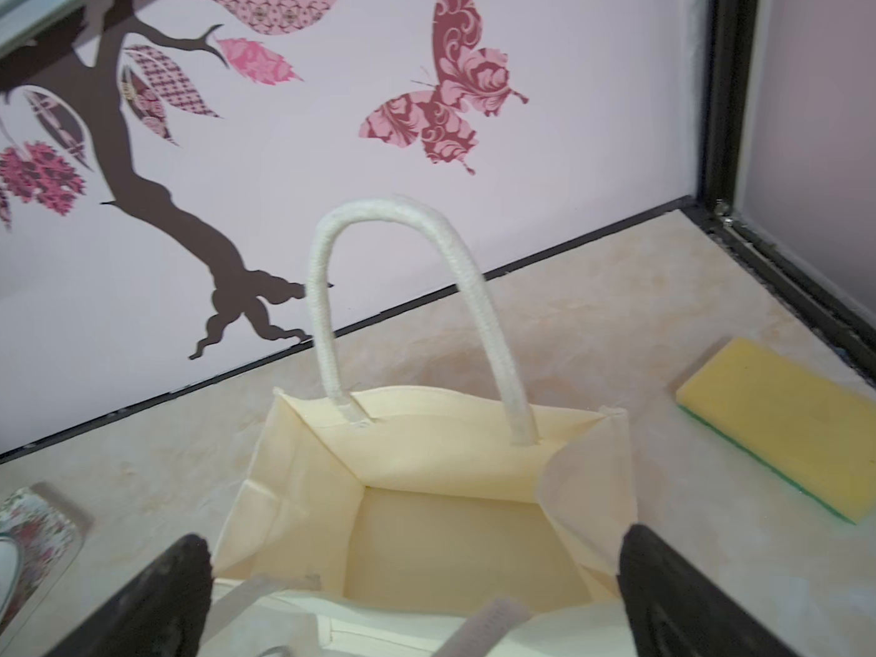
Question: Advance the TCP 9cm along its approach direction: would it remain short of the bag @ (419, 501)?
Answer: yes

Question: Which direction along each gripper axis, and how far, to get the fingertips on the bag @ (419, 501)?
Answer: right by 0.2cm, then down by 21.2cm, then forward by 20.0cm

